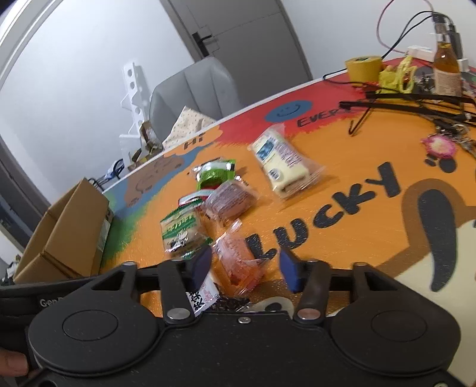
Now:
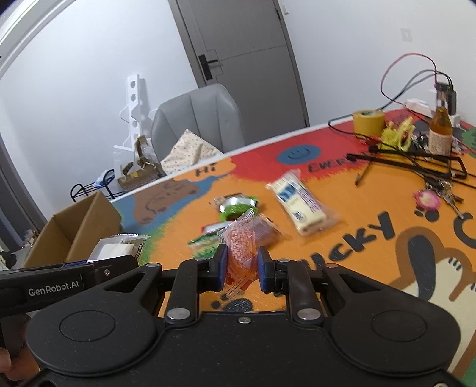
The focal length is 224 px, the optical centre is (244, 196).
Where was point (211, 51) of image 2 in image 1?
[203, 28]
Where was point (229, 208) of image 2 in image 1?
[204, 175]
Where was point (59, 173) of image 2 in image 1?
[71, 171]
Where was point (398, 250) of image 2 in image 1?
[405, 210]
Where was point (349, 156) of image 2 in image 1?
[342, 104]
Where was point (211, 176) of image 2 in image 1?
[197, 146]
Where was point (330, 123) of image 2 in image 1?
[325, 77]
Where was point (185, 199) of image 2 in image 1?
[170, 173]
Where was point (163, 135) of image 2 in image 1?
[161, 116]
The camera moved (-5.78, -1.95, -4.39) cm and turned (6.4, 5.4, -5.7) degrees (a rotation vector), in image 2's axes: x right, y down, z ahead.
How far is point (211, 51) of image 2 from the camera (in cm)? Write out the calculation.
Match in image 1: (203, 28)
Lens distortion: too large to triangulate
Estimated depth ≈ 157.9 cm
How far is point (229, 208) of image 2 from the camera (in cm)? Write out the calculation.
Match in image 1: (204, 175)
Lens distortion: small
Without the rotation = (204, 175) rotated by (-6.4, -5.4, 5.7) degrees = (183, 195)
Parallax in x = 183 - 229 = -46 px
Pixels from centre = 183 - 244 = -61 px
Depth = (focal length * move right - pixels from centre * move ahead) / parallax = (224 * (-5.78) - (-61) * (-4.39)) / (-46) = (-1294.72 - 267.79) / (-46) = -1562.51 / (-46) = 34.0 cm
